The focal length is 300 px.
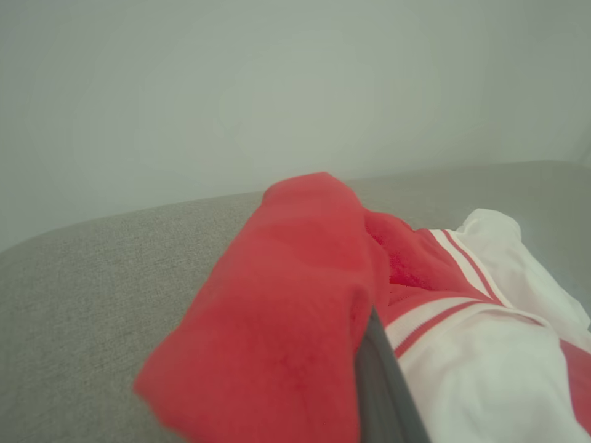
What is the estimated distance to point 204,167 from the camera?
445 mm

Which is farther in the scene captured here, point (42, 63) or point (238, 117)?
point (238, 117)

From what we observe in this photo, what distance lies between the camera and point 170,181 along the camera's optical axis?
1.437ft

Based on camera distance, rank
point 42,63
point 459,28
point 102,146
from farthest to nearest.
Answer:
point 459,28 > point 102,146 > point 42,63

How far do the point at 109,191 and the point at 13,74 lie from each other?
0.477 feet

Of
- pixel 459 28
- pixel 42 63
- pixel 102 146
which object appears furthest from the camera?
pixel 459 28

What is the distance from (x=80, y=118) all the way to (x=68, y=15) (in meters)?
0.10

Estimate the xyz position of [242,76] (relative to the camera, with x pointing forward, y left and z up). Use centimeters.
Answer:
(39.5, 6.3, 17.6)

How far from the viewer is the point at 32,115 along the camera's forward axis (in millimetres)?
333

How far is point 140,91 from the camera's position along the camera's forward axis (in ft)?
1.19

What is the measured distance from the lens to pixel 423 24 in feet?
1.37

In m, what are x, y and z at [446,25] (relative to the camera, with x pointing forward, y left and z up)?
(0.427, -0.214, 0.280)

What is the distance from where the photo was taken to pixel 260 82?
0.41 meters

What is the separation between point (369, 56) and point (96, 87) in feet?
1.08

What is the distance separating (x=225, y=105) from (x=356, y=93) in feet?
0.61

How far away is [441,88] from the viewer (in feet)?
1.61

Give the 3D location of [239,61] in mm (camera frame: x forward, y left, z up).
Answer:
(383, 65, 189)

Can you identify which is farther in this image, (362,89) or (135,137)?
(362,89)

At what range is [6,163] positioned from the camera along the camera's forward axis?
1.139 ft

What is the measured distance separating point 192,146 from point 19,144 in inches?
6.71

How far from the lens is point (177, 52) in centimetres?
35.4

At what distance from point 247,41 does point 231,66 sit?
0.107 ft
